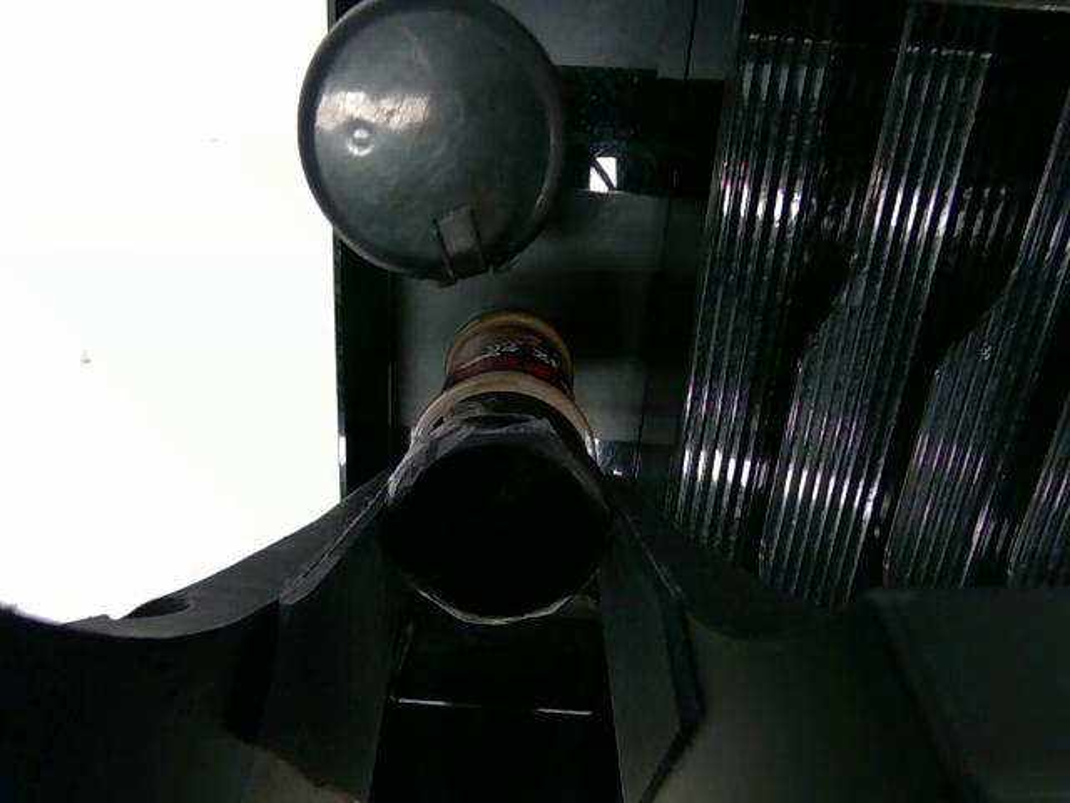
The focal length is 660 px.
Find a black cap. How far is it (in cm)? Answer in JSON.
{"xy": [432, 109], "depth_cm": 9.2}
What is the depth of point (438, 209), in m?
0.097
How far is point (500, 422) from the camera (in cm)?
11.3
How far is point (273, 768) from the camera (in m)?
0.073
